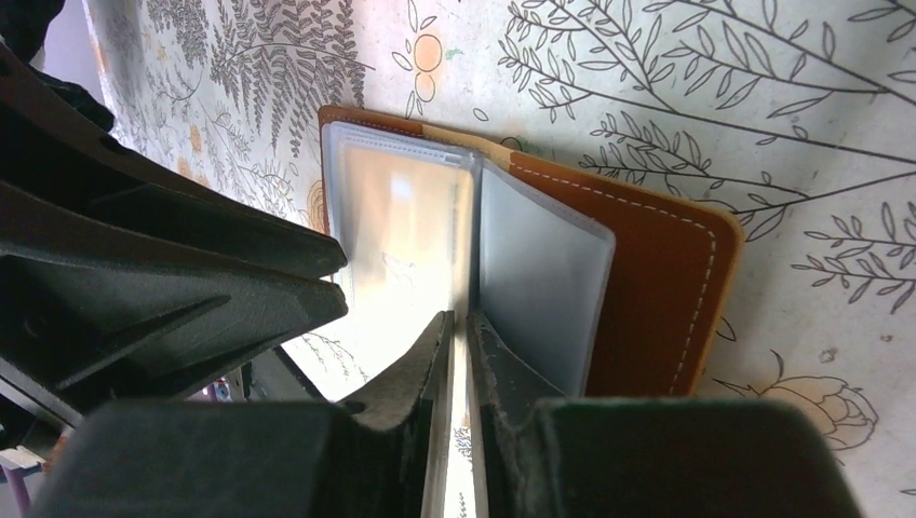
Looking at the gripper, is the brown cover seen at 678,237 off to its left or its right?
Right.
